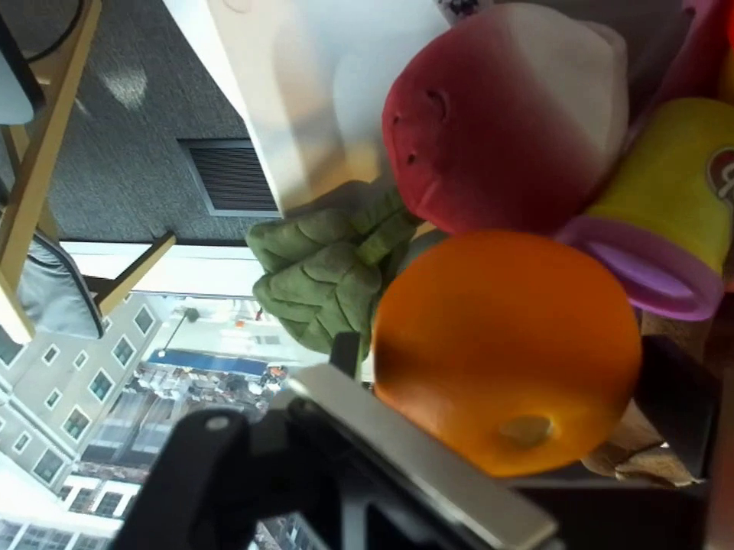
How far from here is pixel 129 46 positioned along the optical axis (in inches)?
50.86

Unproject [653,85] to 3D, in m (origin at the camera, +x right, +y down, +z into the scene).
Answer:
(0.094, -0.062, 0.179)

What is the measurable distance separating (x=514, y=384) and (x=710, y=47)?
0.377 ft

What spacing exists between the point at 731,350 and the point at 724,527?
0.563ft

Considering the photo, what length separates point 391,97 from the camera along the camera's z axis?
0.586 ft

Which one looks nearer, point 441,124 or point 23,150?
point 441,124

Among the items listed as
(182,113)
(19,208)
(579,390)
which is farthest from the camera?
(182,113)

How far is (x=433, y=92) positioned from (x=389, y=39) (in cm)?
5.9

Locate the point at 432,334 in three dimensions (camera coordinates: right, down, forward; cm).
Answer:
(1.6, 1.4, 13.4)

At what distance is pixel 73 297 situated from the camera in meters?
1.34

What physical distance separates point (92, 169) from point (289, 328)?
154.9 centimetres

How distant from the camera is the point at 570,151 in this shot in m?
0.16

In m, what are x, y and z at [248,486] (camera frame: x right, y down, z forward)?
(-0.022, 0.039, 0.106)

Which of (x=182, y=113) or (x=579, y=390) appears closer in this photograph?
(x=579, y=390)

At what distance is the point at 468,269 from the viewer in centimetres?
13.9

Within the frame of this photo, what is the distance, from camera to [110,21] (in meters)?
1.26

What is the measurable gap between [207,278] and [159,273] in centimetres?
16.5

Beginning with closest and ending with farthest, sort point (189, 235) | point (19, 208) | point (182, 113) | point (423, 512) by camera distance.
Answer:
point (423, 512), point (19, 208), point (182, 113), point (189, 235)

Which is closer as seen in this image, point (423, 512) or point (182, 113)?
point (423, 512)

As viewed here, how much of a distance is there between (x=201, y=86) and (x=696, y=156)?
1329mm

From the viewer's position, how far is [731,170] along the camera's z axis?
153mm

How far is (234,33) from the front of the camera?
22.2cm

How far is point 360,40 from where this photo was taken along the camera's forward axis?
0.22m
